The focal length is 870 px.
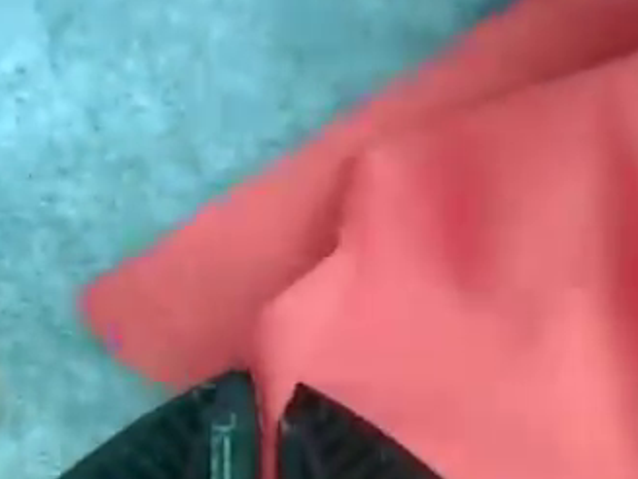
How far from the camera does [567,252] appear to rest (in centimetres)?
13.2

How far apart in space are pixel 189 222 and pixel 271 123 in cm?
2.1

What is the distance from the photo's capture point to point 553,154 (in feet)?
0.413

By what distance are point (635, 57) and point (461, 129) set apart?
0.025 m

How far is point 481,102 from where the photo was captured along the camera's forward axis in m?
0.125

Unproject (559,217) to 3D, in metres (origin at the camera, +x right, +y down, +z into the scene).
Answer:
(0.036, -0.003, 0.130)

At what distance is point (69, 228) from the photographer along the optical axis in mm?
141

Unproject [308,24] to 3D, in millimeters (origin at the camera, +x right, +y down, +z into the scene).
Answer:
(-1, -30, 125)

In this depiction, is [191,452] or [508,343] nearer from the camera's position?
[191,452]

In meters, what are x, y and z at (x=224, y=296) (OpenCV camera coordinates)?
(-0.015, 0.009, 0.139)

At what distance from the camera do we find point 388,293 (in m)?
0.136

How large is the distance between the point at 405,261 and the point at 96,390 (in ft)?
0.210

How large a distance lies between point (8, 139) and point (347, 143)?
0.167 feet

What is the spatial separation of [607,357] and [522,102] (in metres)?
0.044

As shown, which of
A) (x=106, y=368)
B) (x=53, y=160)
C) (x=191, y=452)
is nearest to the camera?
(x=191, y=452)

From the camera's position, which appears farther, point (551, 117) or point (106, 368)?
point (106, 368)

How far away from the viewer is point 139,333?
0.147 meters

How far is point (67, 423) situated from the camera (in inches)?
6.43

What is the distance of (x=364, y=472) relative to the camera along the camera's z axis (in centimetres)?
11.2

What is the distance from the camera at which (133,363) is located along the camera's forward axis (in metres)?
0.153

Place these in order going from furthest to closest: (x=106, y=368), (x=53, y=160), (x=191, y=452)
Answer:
(x=106, y=368)
(x=53, y=160)
(x=191, y=452)

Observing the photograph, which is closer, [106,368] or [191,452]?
[191,452]

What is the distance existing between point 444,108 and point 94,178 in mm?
55
